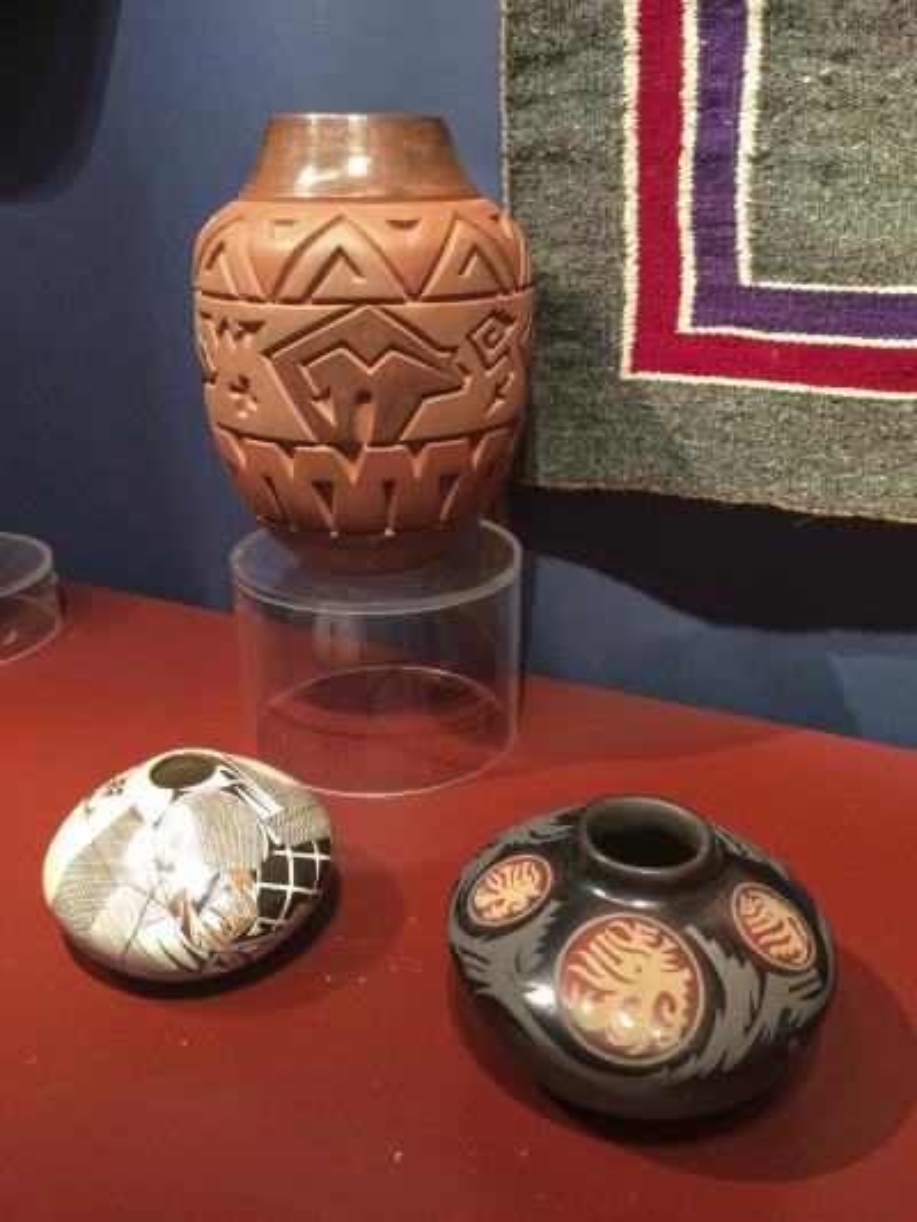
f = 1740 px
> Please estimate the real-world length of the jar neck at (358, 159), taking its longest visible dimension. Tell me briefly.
Best guess, 10.0cm.
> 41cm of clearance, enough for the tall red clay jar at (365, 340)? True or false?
true
